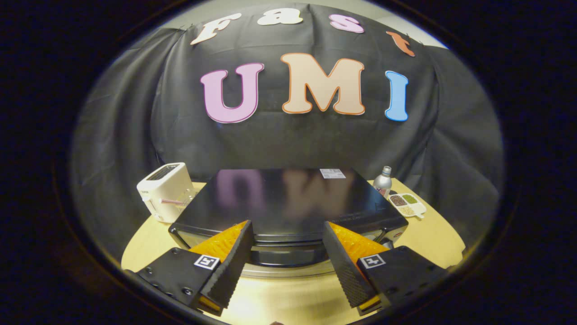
Q: From this vantage point, how far off is the silver bottle at pixel <382, 182>?
A) 223 mm B) 677 mm C) 388 mm
A: C
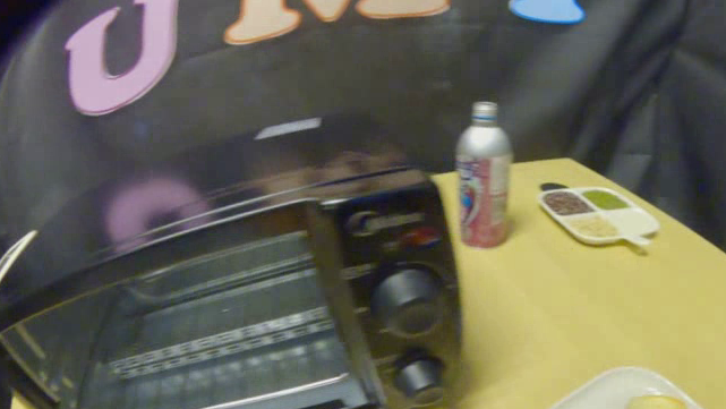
Q: From this vantage point, how far off is the small divided tray at pixel <599, 215>?
A) 441 mm B) 262 mm C) 1252 mm D) 744 mm
A: A
